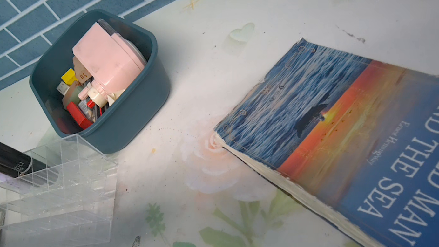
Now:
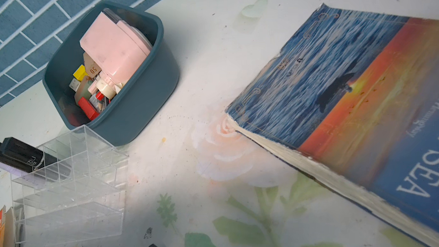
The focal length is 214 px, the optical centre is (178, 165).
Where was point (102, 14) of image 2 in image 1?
[96, 24]
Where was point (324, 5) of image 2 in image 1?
[303, 39]
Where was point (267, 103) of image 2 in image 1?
[252, 124]
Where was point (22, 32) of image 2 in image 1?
[6, 28]
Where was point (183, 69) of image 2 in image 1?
[174, 83]
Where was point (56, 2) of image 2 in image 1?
[45, 2]
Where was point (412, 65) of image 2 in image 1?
[372, 102]
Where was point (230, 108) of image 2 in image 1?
[218, 127]
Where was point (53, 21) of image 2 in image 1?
[41, 20]
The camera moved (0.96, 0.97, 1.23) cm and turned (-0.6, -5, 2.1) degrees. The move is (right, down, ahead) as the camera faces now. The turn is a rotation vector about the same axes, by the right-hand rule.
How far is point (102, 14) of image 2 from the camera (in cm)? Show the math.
In image 1: (96, 24)
Lens distortion: small, but non-square pixels can throw off triangulation
Estimated depth ~ 27.6 cm
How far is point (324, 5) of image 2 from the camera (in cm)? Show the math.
In image 1: (303, 39)
Lens distortion: small, but non-square pixels can throw off triangulation
Estimated depth ~ 21.7 cm
